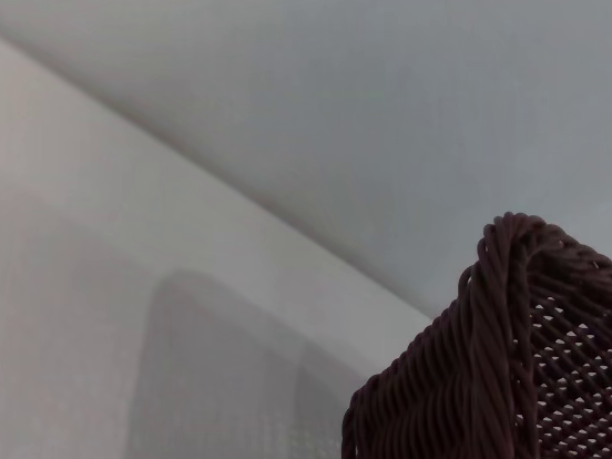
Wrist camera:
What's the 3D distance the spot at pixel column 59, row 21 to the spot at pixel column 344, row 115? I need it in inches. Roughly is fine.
Looks like 6 inches.
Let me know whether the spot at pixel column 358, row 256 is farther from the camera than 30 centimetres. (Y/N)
Y
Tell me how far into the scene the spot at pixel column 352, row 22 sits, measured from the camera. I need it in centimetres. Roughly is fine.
Maybe 36 centimetres.
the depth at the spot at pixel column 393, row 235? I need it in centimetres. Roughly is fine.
Estimated at 49 centimetres.
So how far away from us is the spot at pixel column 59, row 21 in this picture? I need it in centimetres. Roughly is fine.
34 centimetres or so.
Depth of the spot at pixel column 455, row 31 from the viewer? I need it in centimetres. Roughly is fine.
Approximately 37 centimetres.
